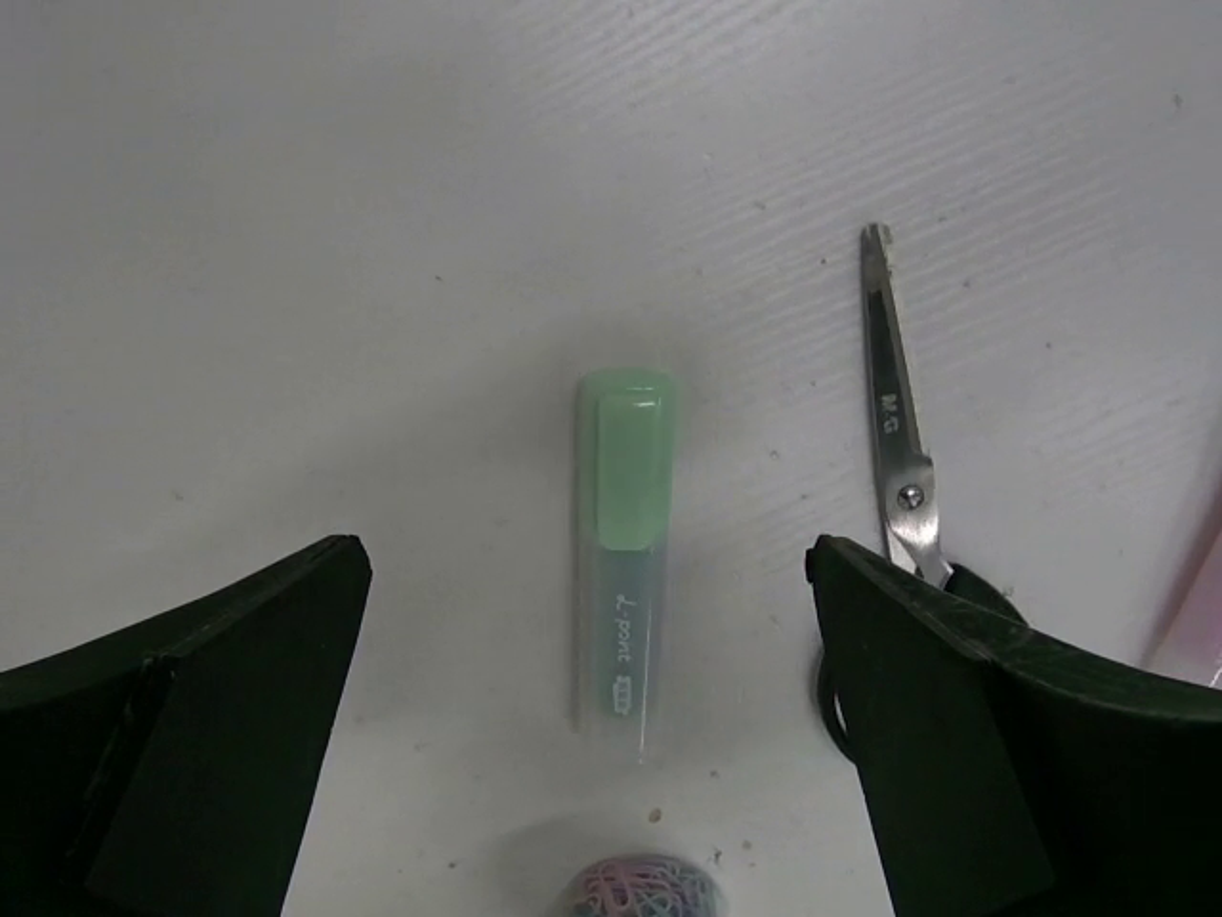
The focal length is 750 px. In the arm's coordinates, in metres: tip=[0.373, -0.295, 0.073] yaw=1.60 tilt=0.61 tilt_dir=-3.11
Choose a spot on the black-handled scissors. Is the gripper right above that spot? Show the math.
Black-handled scissors: at (905, 486)
Spot straight below the gripper: (593, 488)
Gap right in the picture ≈ 0.084 m
Gap up in the picture ≈ -0.003 m
Picture right, in the arm's axes = (cos(yaw), sin(yaw)) = (cos(1.60), sin(1.60)) = (-0.029, 1.000)
Picture up, in the arm's axes = (-sin(yaw), cos(yaw)) = (-1.000, -0.029)
Move = gap right × picture right + gap up × picture up = 0.084 × (-0.029, 1.000) + (-0.003) × (-1.000, -0.029) = (0.001, 0.084) m
Target = tip + move = (0.373, -0.295) + (0.001, 0.084) = (0.374, -0.211) m
Distance to move = √(0.001² + 0.084²) = 0.084 m
Lined up (within 0.02 m)? 0.084 ≥ 0.02, so no
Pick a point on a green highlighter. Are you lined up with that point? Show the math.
Green highlighter: at (625, 405)
Spot straight below the gripper: (593, 488)
Gap right in the picture ≈ 0.009 m
Gap up in the picture ≈ 0.022 m
Picture right, in the arm's axes = (cos(yaw), sin(yaw)) = (cos(1.60), sin(1.60)) = (-0.029, 1.000)
Picture up, in the arm's axes = (-sin(yaw), cos(yaw)) = (-1.000, -0.029)
Move = gap right × picture right + gap up × picture up = 0.009 × (-0.029, 1.000) + 0.022 × (-1.000, -0.029) = (-0.022, 0.008) m
Target = tip + move = (0.373, -0.295) + (-0.022, 0.008) = (0.351, -0.287) m
Distance to move = √((-0.022)² + 0.008²) = 0.023 m
Lined up (within 0.02 m)? 0.023 ≥ 0.02, so no
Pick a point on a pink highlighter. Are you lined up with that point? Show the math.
Pink highlighter: at (1190, 650)
Spot straight below the gripper: (593, 488)
Gap right in the picture ≈ 0.172 m
Gap up in the picture ≈ -0.054 m
Picture right, in the arm's axes = (cos(yaw), sin(yaw)) = (cos(1.60), sin(1.60)) = (-0.029, 1.000)
Picture up, in the arm's axes = (-sin(yaw), cos(yaw)) = (-1.000, -0.029)
Move = gap right × picture right + gap up × picture up = 0.172 × (-0.029, 1.000) + (-0.054) × (-1.000, -0.029) = (0.049, 0.174) m
Target = tip + move = (0.373, -0.295) + (0.049, 0.174) = (0.422, -0.121) m
Distance to move = √(0.049² + 0.174²) = 0.181 m
Lined up (within 0.02 m)? 0.181 ≥ 0.02, so no
